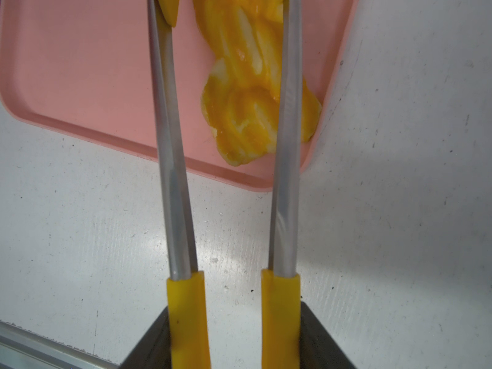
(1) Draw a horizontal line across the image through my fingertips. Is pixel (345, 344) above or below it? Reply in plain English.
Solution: In the image, pixel (345, 344) is below the fingertips.
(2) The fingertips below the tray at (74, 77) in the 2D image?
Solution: Yes.
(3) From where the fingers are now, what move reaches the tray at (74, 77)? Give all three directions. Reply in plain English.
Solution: The fingertips will meet the tray after a gripper-frame move of 4.9 inches left, 3.5 inches up and 5.1 inches forward.
